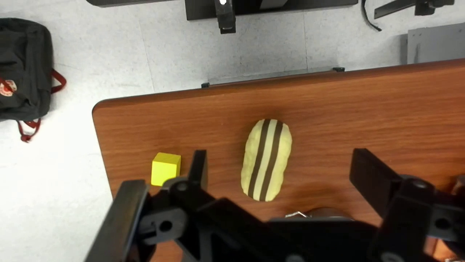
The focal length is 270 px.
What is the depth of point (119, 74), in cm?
107.1
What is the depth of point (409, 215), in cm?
8.9
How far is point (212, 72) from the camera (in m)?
1.04
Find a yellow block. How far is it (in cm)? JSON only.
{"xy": [167, 161], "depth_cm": 32.0}
